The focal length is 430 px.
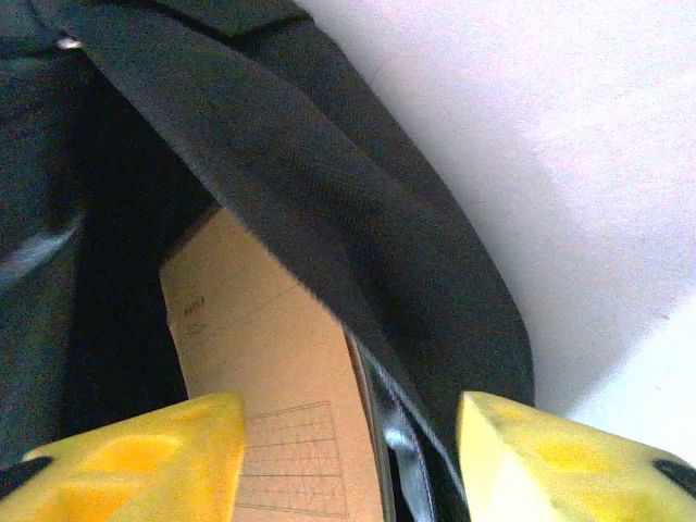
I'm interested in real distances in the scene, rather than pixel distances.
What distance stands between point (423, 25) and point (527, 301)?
0.366ft

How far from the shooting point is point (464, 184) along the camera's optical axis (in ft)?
0.528

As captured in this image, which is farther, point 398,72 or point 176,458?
point 398,72

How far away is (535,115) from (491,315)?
6.8 cm

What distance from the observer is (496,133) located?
0.150 m

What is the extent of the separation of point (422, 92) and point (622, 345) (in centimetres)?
11.4

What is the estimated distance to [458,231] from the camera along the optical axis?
0.144 m

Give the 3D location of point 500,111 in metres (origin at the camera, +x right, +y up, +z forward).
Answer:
(0.054, 0.051, 0.148)

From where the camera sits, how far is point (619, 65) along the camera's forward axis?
12.2 cm

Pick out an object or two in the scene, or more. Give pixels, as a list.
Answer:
- notebook (273, 360)

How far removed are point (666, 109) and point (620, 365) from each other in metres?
0.077

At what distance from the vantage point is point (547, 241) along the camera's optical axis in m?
0.143

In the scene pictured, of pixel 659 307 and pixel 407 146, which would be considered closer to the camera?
pixel 659 307

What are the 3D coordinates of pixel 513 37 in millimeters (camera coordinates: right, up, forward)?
(57, 74, 141)

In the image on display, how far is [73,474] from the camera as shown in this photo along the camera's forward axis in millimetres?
60

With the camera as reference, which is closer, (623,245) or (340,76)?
(623,245)

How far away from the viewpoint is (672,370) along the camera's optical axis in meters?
0.125

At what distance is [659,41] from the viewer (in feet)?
0.379
